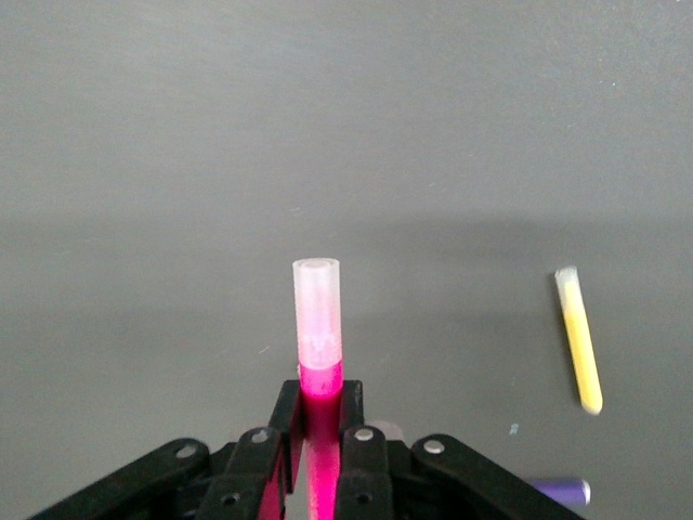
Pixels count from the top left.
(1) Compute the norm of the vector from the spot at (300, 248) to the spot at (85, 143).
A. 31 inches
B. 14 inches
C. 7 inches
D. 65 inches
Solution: C
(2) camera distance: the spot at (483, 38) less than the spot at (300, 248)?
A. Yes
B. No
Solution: A
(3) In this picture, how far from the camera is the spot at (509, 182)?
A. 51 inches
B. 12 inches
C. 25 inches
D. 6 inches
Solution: B
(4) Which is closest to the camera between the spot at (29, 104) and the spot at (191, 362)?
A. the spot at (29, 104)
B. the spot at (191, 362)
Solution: A
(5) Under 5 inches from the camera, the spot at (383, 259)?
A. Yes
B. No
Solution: B
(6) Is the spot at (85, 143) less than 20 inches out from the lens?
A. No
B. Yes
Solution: B
